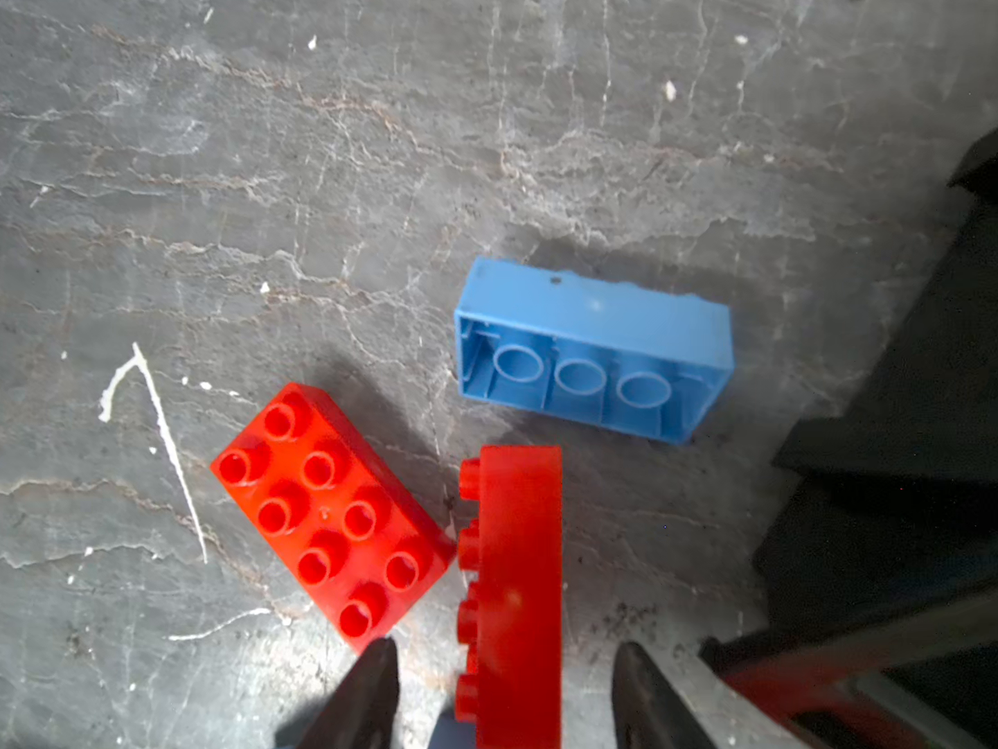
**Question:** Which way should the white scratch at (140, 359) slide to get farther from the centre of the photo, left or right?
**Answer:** left

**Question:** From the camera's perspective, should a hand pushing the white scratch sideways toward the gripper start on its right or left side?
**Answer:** left

